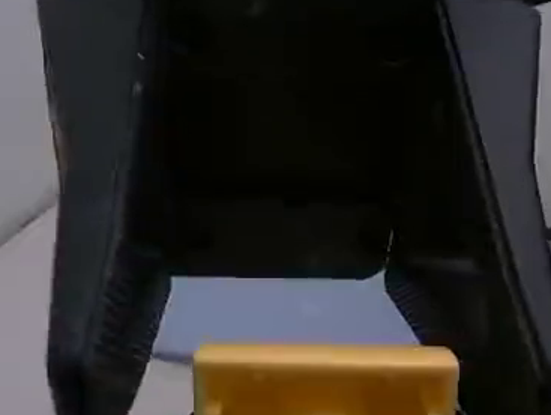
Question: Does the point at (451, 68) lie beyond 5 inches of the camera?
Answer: No.

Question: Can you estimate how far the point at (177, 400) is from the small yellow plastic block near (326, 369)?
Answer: 18.5 inches.

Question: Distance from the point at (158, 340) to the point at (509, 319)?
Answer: 20.9 inches.

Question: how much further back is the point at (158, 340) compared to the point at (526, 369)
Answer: 19.8 inches.

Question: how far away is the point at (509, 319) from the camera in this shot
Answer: 2.7 inches.

